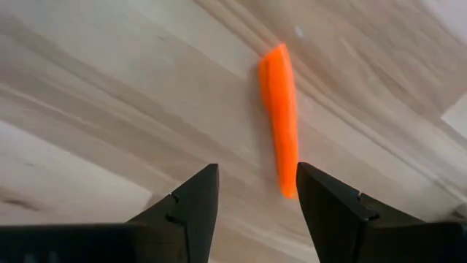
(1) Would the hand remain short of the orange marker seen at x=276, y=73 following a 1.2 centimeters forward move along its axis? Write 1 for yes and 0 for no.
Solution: 1
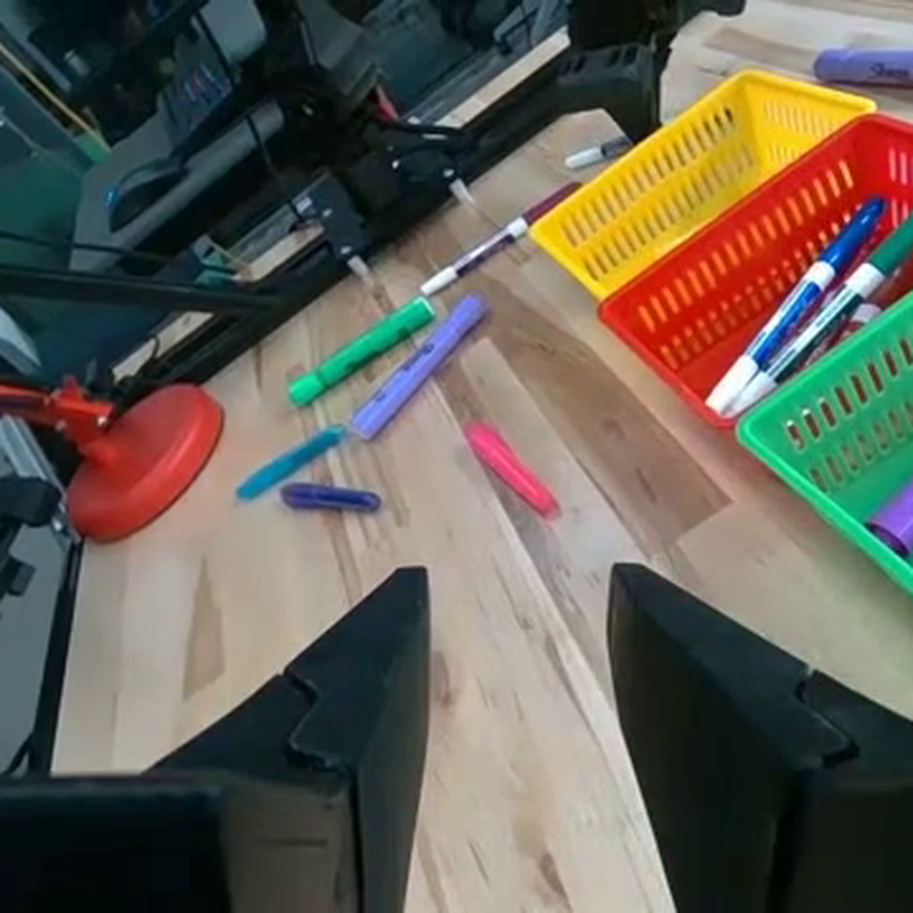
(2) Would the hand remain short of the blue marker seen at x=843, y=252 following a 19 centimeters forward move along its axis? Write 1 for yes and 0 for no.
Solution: 1
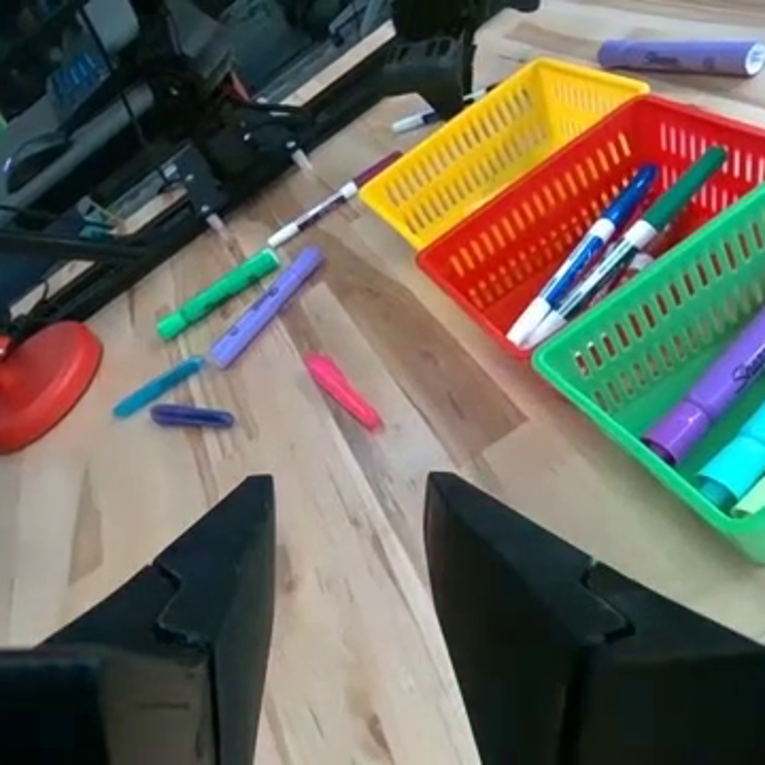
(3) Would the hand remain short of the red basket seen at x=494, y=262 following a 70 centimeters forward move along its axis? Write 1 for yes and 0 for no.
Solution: 0
